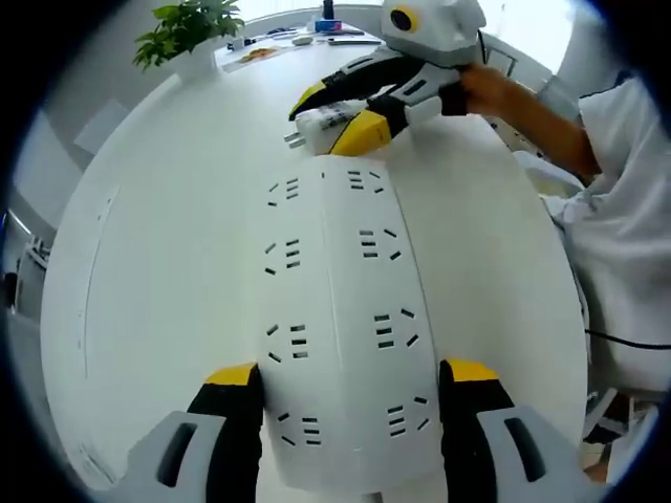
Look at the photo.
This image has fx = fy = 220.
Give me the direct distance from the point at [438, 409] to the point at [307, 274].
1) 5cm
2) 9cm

2) 9cm

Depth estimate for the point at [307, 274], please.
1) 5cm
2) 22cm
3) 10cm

3) 10cm

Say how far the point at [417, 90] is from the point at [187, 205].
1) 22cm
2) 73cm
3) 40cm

1) 22cm

